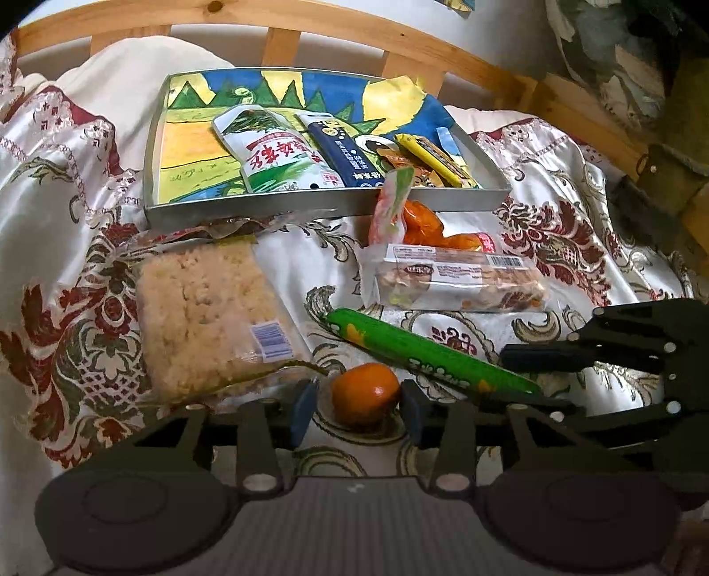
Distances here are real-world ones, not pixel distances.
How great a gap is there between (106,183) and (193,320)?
0.660 feet

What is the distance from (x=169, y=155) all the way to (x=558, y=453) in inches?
13.30

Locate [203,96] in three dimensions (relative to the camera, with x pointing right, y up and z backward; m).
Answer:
(-0.182, 0.250, -0.298)

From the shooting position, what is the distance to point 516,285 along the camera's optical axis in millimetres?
205

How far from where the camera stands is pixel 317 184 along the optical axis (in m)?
0.252

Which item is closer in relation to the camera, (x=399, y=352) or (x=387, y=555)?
(x=387, y=555)

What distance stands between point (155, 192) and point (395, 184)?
188 mm

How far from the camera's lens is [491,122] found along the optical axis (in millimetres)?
444

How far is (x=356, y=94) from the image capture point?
0.387 m

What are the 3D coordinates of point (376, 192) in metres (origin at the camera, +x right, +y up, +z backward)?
(0.016, 0.090, -0.245)

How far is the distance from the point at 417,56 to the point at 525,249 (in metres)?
0.370

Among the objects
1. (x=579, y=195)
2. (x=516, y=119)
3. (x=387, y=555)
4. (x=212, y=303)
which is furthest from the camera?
(x=516, y=119)

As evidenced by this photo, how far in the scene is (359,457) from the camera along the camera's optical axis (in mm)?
133

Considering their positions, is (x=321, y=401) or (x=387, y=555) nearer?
(x=387, y=555)

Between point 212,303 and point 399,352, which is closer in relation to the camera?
point 212,303

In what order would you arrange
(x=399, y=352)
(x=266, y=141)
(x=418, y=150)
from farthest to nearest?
1. (x=418, y=150)
2. (x=266, y=141)
3. (x=399, y=352)

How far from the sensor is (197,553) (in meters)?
0.037

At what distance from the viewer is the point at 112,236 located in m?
0.173

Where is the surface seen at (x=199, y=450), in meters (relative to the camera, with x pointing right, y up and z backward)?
(-0.041, -0.037, -0.073)

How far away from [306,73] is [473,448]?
0.449 metres

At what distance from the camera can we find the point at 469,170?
36.2 cm

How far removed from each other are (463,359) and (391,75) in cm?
47.8

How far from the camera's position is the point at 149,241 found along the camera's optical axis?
16.9 cm
